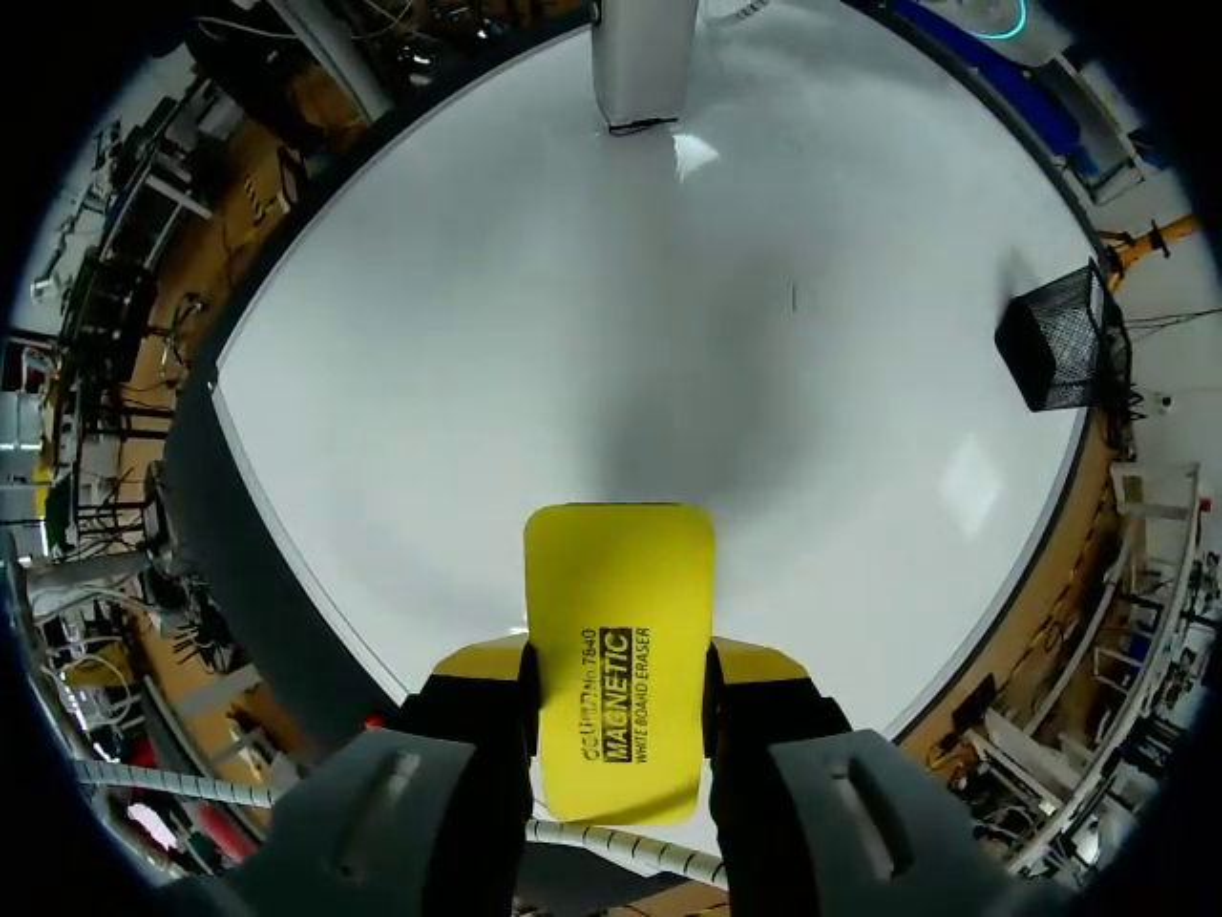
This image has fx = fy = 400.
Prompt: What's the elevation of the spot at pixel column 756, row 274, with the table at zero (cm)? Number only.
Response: 0.0

